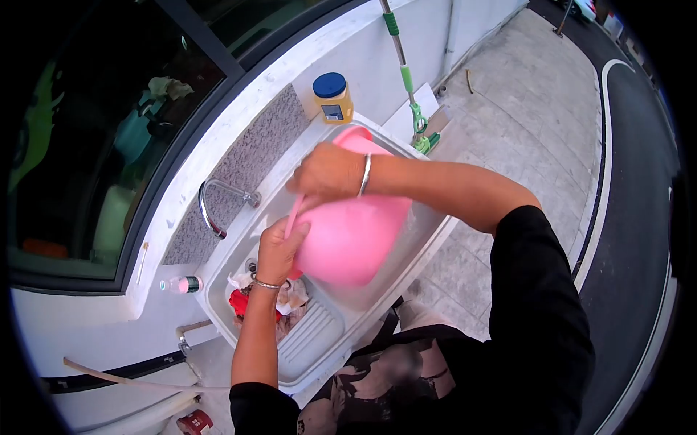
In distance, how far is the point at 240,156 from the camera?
0.501 m

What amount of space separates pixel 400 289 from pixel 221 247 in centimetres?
57.4

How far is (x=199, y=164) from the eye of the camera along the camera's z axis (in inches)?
19.48

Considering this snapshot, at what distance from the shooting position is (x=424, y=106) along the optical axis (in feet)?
3.955

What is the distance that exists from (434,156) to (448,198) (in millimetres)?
1185

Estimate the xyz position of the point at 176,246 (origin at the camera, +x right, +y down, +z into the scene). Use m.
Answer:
(-0.466, 0.053, 0.473)

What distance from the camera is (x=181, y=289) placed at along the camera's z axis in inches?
21.95

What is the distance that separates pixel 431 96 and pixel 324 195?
52.66 inches

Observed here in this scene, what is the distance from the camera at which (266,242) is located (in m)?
0.317

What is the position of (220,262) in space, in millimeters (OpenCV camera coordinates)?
(-433, 118, 663)

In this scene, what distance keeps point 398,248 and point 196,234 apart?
62.9cm

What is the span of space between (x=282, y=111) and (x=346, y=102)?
0.182 metres

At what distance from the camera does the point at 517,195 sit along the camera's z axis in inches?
8.31

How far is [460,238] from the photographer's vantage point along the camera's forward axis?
1387 millimetres

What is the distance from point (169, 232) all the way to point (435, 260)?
4.490 ft

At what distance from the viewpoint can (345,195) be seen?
285mm

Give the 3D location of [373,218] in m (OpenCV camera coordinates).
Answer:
(0.045, -0.016, 0.388)

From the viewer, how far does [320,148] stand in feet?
0.925
